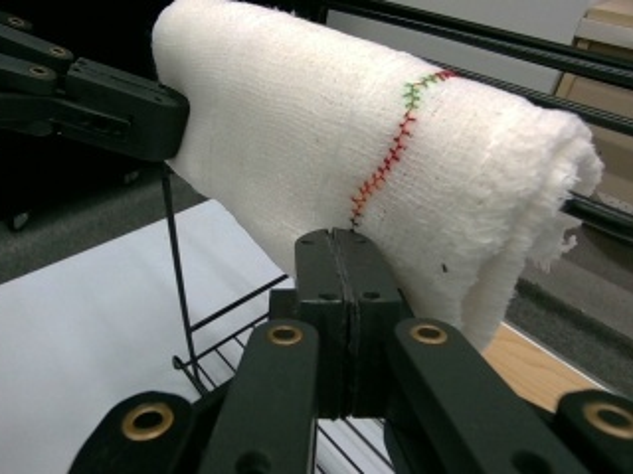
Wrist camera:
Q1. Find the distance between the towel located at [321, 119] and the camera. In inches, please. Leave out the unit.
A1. 4.6

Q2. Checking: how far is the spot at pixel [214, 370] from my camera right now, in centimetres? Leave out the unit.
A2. 34.7

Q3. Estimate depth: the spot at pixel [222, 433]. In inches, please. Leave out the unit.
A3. 1.9

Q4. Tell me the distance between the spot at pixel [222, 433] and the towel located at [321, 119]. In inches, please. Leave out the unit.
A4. 3.5

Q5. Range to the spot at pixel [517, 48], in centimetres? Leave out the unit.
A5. 87.6

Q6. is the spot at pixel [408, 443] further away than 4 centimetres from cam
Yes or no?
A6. Yes.

